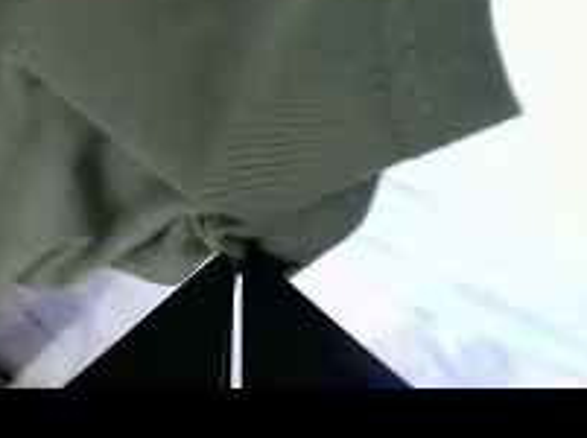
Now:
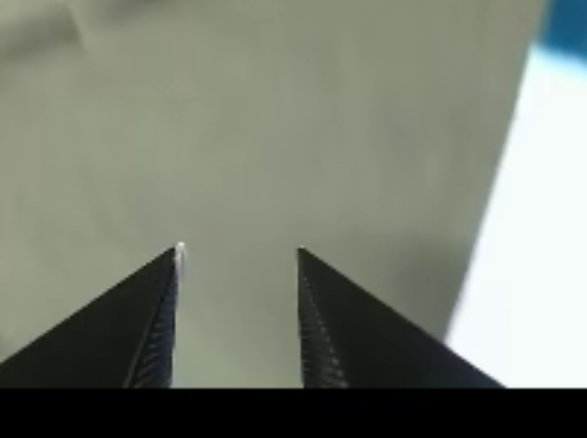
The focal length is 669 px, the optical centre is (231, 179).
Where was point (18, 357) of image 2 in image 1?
on the gripper
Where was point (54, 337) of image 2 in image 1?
on the gripper
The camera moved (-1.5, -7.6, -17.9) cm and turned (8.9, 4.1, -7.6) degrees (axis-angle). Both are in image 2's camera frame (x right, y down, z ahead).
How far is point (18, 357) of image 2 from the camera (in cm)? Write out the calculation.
Match in image 1: it moves with the camera, so can't triangulate
Depth ≈ 14.8 cm
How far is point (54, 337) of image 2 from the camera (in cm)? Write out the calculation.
Match in image 1: it moves with the camera, so can't triangulate
Depth ≈ 15.9 cm
